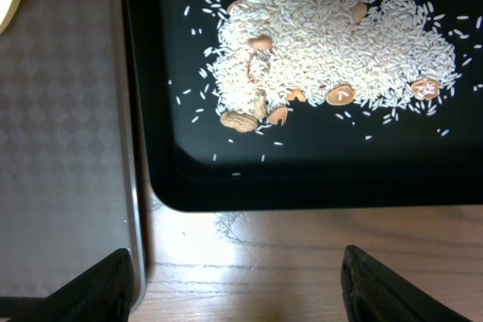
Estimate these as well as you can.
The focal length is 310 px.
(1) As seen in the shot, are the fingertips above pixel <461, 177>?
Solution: Nope.
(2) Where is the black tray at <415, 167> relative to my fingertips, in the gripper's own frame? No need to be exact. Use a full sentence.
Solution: Move the gripper 14 cm to the right, 3 cm down and 14 cm forward.
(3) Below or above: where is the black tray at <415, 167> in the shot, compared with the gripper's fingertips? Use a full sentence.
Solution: In the shot, the black tray at <415, 167> is above the gripper's fingertips.
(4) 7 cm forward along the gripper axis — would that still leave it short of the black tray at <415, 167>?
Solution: yep
